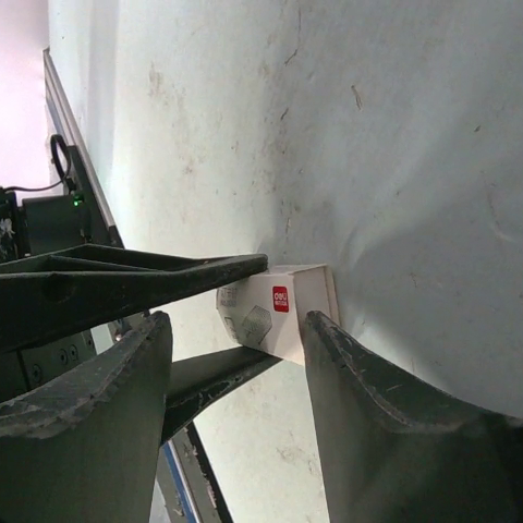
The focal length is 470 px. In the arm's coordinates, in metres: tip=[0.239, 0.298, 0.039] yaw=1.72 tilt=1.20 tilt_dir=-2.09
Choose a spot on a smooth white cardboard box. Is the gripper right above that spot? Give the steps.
Smooth white cardboard box: at (264, 304)
Where the gripper would land: (235, 318)
Error right in the picture: about -0.011 m, ignoring height (the point only appears right of the landing spot because of the viewpoint)
Error up in the picture: about -0.002 m
Picture right, in the arm's axes = (cos(yaw), sin(yaw)) = (cos(1.72), sin(1.72)) = (-0.149, 0.989)
Picture up, in the arm's axes = (-sin(yaw), cos(yaw)) = (-0.989, -0.149)
Move = error right * picture right + error up * picture up = -0.011 * (-0.149, 0.989) + (-0.002) * (-0.989, -0.149) = (0.004, -0.011) m
New position = tip + move = (0.239, 0.298) + (0.004, -0.011) = (0.243, 0.287) m
Distance to move = sqrt(0.004^2 + (-0.011)^2) = 0.012 m
Lined up (within 0.02 m)? 0.012 < 0.02, so yes
